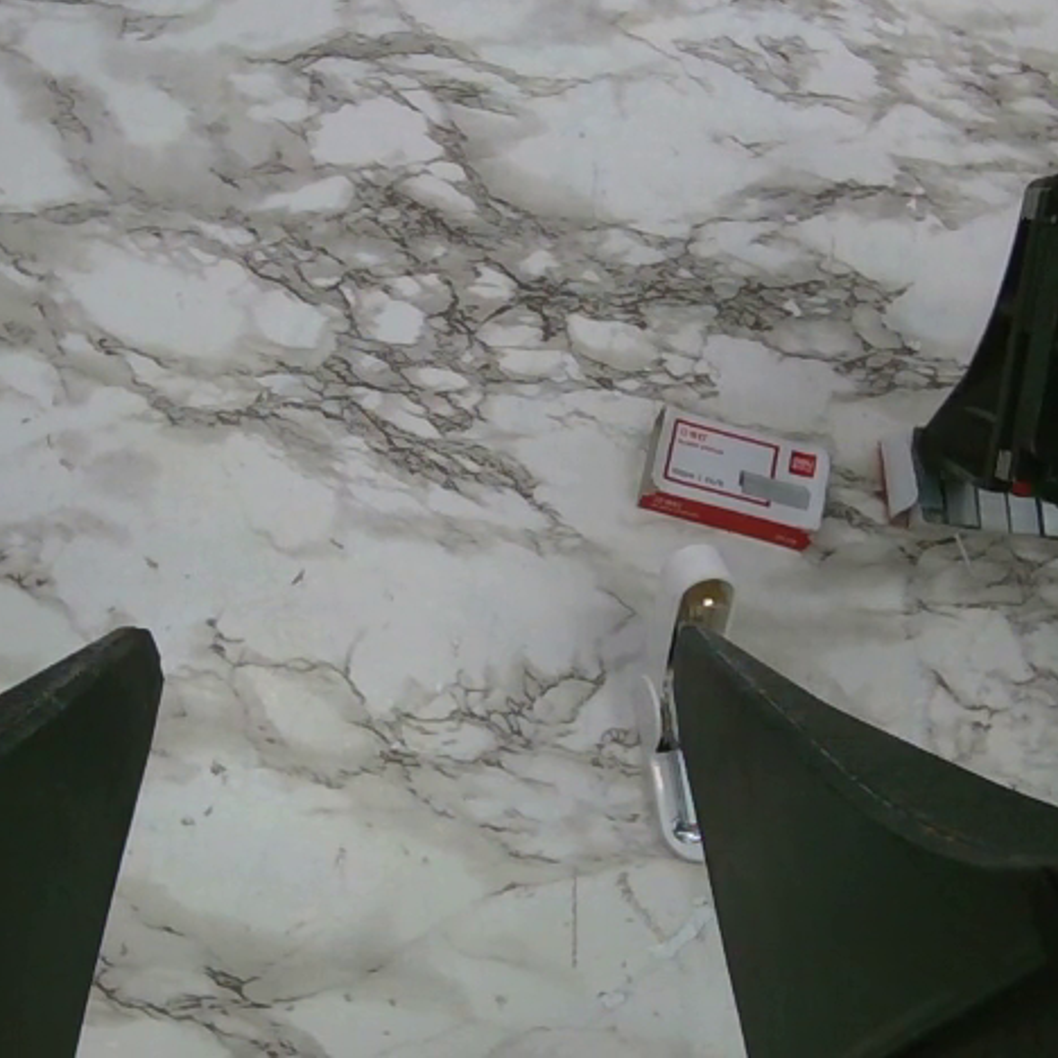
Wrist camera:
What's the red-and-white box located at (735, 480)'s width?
It measures about 4.0 centimetres.
